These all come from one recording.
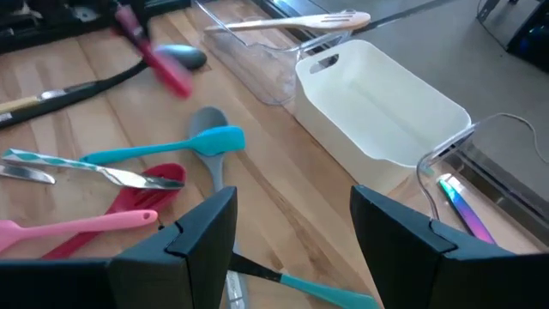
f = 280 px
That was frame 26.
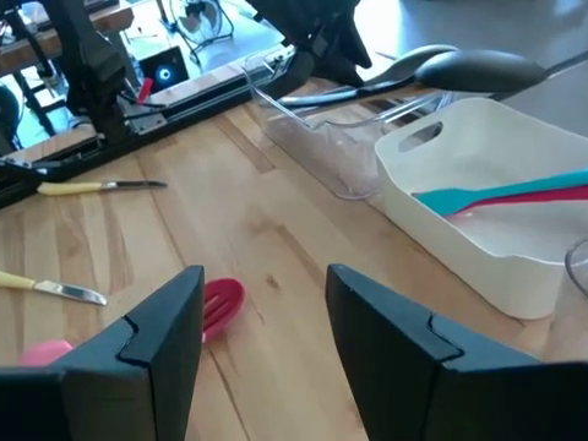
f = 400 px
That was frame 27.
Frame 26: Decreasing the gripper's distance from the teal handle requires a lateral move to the left.
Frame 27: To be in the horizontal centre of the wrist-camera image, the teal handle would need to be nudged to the left.
